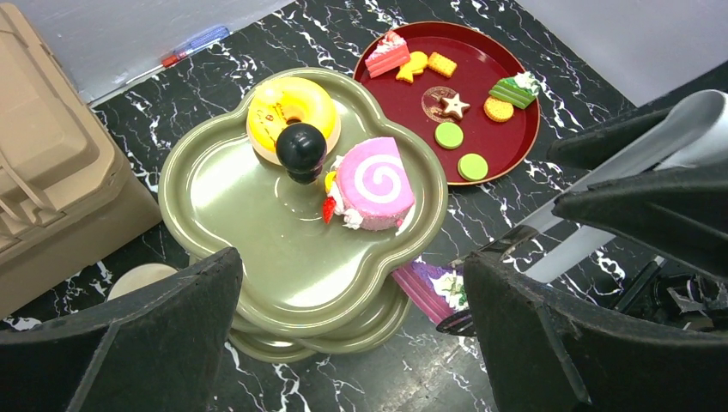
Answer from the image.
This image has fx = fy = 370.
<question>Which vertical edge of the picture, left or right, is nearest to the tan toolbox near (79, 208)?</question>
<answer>left</answer>
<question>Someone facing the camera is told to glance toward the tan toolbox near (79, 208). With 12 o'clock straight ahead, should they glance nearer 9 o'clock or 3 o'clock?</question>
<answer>3 o'clock</answer>
